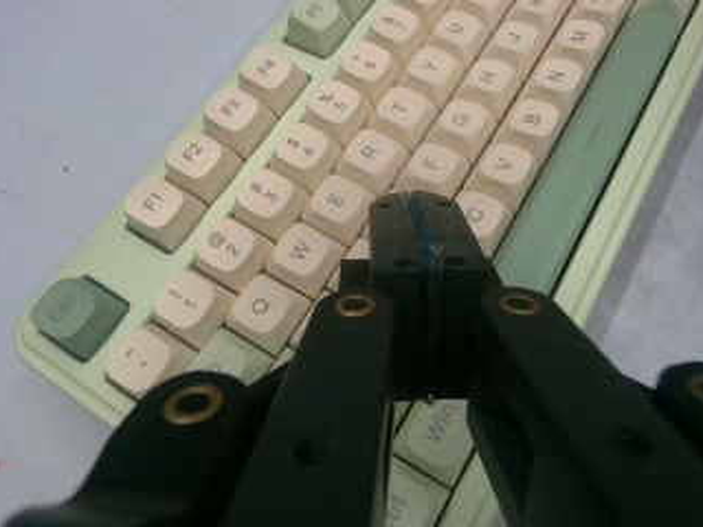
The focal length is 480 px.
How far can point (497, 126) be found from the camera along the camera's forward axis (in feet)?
0.492

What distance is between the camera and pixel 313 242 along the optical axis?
0.447ft

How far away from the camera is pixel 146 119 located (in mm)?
213

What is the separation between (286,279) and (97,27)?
0.197 meters

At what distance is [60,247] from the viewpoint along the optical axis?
0.193 meters

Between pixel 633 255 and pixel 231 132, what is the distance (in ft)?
0.439

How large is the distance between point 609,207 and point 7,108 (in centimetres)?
26.1

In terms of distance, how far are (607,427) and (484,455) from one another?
3.1cm

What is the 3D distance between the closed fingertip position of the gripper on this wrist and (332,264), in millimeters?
34

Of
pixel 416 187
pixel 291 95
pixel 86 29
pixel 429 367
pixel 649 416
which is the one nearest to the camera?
pixel 649 416

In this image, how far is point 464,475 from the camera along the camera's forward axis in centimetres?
11.3

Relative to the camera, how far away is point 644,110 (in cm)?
14.5

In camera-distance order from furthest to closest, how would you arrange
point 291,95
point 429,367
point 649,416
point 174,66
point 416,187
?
point 174,66 → point 291,95 → point 416,187 → point 429,367 → point 649,416

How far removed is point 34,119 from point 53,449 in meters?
0.150

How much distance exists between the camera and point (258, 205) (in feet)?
0.461

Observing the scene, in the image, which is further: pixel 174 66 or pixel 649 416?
pixel 174 66

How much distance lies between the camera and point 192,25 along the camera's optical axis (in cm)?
23.4

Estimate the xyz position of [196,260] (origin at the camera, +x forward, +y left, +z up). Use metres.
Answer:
(0.138, 0.044, 0.001)

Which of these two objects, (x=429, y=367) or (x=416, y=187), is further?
(x=416, y=187)

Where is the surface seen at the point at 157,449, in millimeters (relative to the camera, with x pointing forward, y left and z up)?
(56, 22, -21)

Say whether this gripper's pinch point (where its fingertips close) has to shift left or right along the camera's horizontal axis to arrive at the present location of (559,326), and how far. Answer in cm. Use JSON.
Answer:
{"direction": "right", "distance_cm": 1.9}

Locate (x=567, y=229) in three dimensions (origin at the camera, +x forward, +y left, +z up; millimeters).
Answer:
(127, -59, 9)

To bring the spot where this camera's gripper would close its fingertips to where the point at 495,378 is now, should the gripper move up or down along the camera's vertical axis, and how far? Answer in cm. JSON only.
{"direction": "down", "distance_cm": 2.3}

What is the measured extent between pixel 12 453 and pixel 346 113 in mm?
154

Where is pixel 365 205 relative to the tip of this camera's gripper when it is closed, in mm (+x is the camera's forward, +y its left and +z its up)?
(34, 8, 13)

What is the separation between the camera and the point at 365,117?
15.4 cm

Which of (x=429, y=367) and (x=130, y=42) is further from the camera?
(x=130, y=42)
